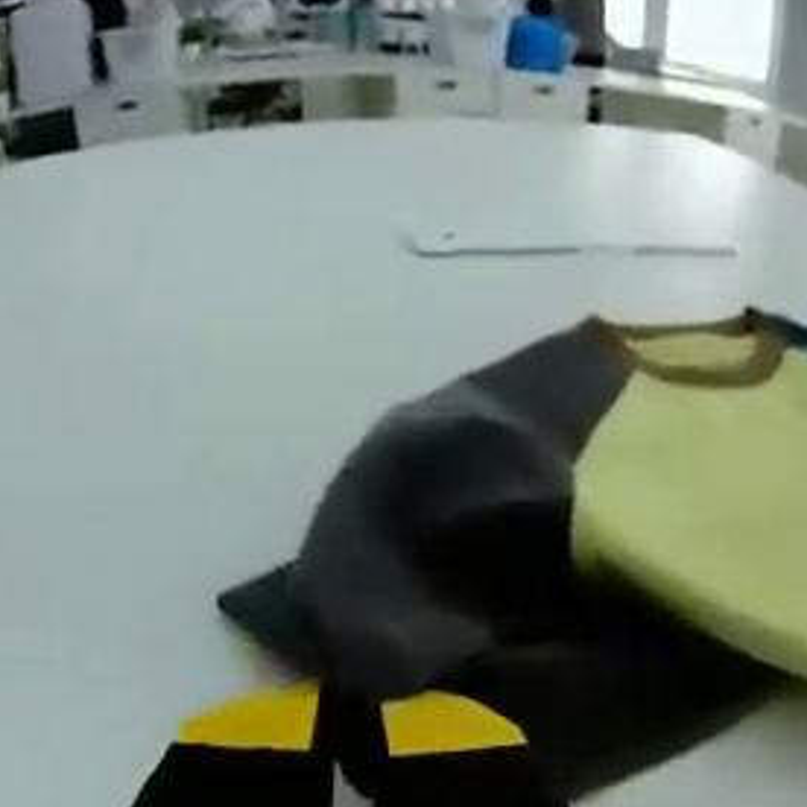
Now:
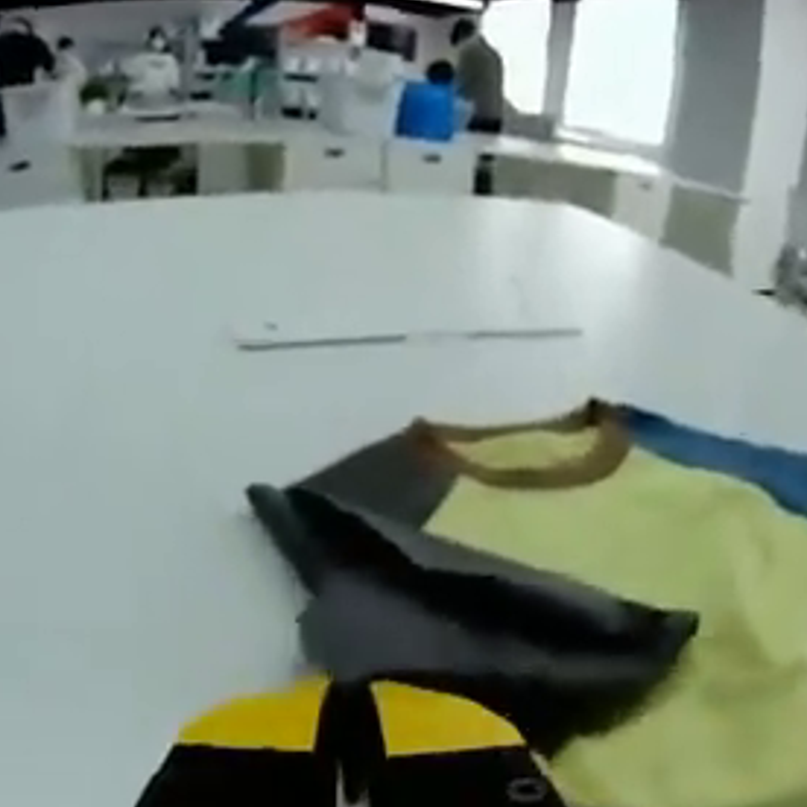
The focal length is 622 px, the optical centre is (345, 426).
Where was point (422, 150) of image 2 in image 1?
[532, 82]
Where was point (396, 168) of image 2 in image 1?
[508, 99]
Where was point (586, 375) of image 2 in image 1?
[741, 290]
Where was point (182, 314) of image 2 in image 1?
[341, 225]
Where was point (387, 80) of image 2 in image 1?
[493, 13]
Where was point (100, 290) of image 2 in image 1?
[250, 206]
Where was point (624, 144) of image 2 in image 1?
[728, 80]
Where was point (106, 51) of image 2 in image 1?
out of view
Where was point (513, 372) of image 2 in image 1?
[672, 285]
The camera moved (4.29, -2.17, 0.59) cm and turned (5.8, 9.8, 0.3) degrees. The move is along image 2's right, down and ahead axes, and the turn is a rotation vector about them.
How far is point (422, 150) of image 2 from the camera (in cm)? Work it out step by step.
Match in image 1: (532, 82)
Lens distortion: too large to triangulate
Depth by eye ~ 226.8 cm
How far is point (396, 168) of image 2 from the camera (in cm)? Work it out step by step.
Match in image 1: (508, 99)
Lens distortion: too large to triangulate
Depth by eye ~ 227.9 cm
